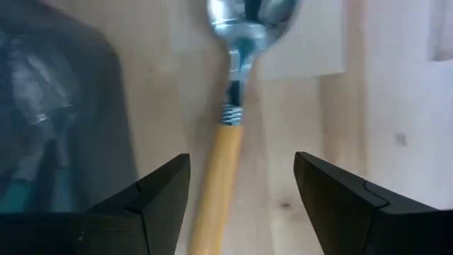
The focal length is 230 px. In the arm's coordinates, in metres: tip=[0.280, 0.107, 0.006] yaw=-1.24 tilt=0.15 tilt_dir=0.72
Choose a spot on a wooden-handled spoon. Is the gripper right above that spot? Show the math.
Wooden-handled spoon: at (226, 170)
Where the gripper would land: (246, 153)
Offset right in the picture ≈ -0.010 m
Offset up in the picture ≈ -0.006 m
Picture right, in the arm's axes = (cos(yaw), sin(yaw)) = (cos(-1.24), sin(-1.24)) = (0.325, -0.946)
Picture up, in the arm's axes = (-sin(yaw), cos(yaw)) = (0.946, 0.325)
Move = offset right × picture right + offset up × picture up = -0.010 × (0.325, -0.946) + (-0.006) × (0.946, 0.325) = (-0.009, 0.008) m
Goal = tip + move = (0.280, 0.107) + (-0.009, 0.008) = (0.271, 0.115) m
Length of the move = √((-0.009)² + 0.008²) = 0.012 m
Lined up (within 0.02 m)? 0.012 < 0.02, so yes
